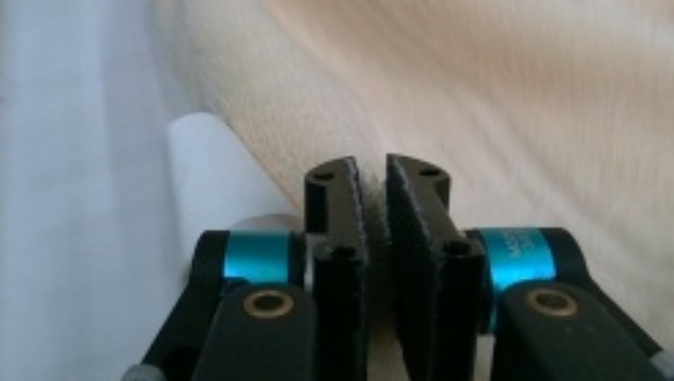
Query: Pick the nearer of the point at (343, 50) and the point at (398, 256).
Result: the point at (398, 256)
Query: Depth estimate for the small white label @ (209, 168), please.
Result: About 150 millimeters.
Query: The point at (127, 146) — depth?
Result: About 172 millimeters from the camera.
Query: How far away does the point at (64, 124) sit from the point where this was shot?
Result: Estimated at 179 millimeters.
